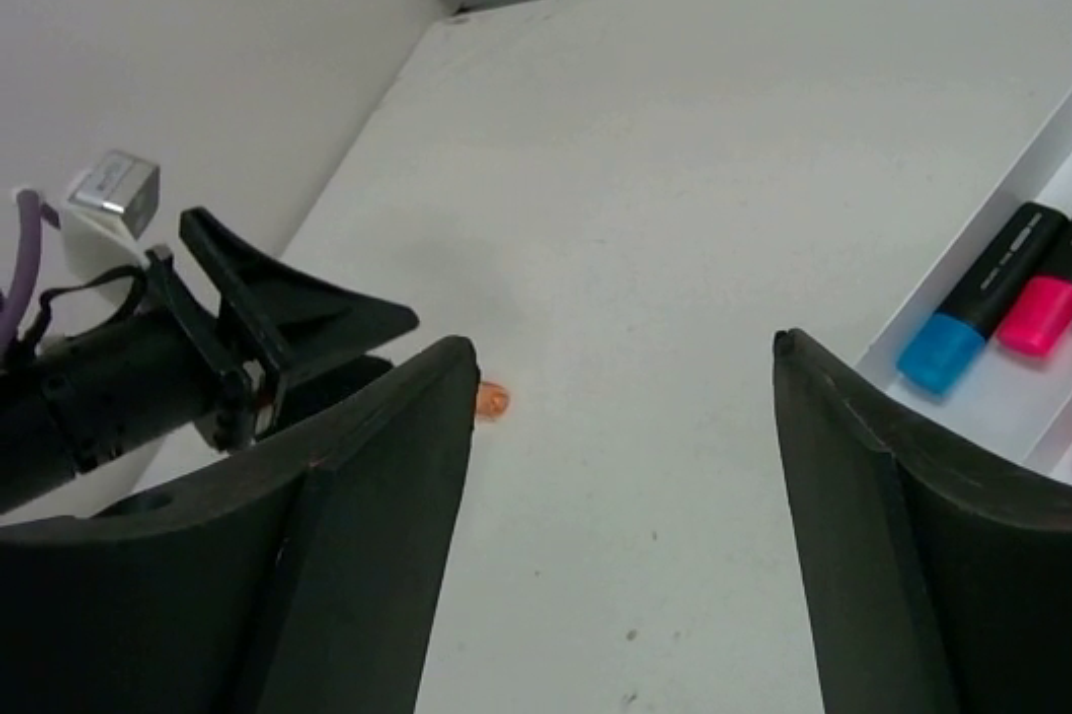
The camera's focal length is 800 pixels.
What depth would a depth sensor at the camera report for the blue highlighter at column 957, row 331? roughly 359 mm
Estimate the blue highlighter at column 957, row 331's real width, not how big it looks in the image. roughly 25 mm
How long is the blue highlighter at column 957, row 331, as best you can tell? roughly 105 mm
